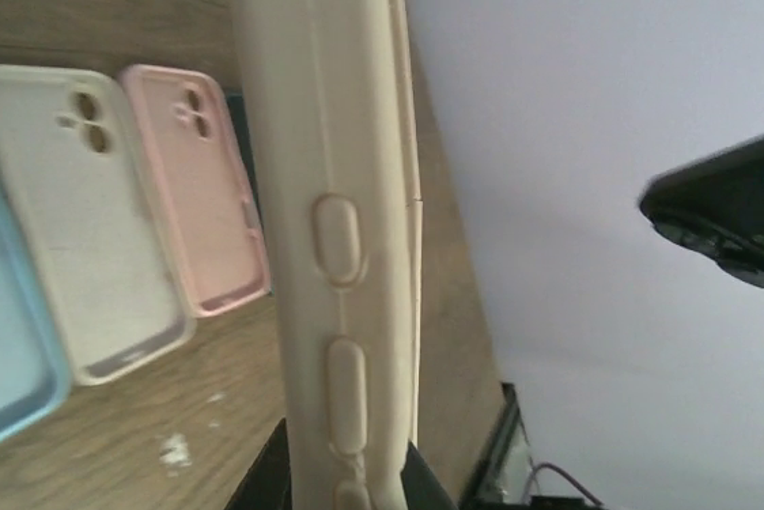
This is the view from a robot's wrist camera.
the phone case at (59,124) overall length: 15 centimeters
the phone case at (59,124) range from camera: 26 centimeters
